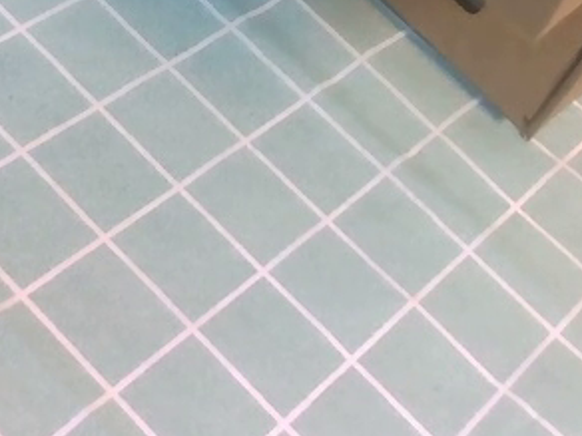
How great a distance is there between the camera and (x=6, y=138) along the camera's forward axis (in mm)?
467

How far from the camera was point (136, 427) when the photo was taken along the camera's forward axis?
1.375ft

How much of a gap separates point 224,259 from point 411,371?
0.084 m

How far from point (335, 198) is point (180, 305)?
0.289 feet

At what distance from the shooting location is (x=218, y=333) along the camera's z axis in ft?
1.473

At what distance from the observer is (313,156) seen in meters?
0.510

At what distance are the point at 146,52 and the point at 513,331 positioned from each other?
19.3 cm

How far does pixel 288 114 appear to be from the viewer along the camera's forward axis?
0.518 m

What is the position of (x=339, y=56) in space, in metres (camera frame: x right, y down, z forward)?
(0.022, -0.074, 0.547)

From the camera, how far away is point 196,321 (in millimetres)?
449

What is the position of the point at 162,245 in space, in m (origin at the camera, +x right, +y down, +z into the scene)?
(-0.049, 0.011, 0.462)

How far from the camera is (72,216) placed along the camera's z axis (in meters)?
0.457

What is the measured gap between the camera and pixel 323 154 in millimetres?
512

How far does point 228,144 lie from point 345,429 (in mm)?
129

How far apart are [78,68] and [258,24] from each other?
90mm

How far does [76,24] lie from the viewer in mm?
509

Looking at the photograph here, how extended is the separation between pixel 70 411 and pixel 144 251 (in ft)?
0.232

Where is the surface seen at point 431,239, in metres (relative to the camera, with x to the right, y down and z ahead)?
(0.059, 0.009, 0.506)
